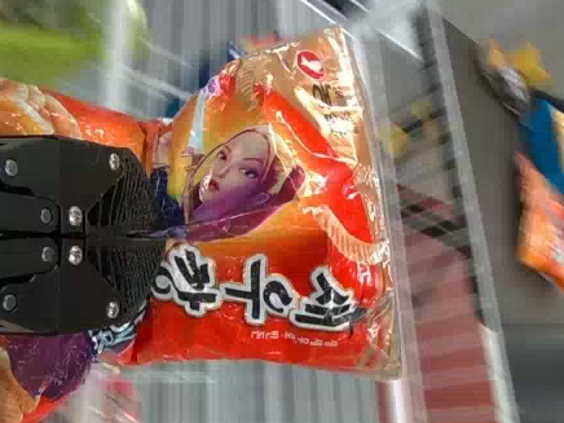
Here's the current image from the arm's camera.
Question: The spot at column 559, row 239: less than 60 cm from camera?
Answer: No

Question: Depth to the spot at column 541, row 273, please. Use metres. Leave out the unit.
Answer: 1.077

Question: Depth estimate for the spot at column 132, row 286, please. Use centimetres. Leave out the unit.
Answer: 15.5

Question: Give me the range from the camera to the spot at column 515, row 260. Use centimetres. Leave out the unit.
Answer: 103.4

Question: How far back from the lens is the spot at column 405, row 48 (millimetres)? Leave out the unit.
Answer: 1644

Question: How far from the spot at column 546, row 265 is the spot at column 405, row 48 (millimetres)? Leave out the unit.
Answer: 893

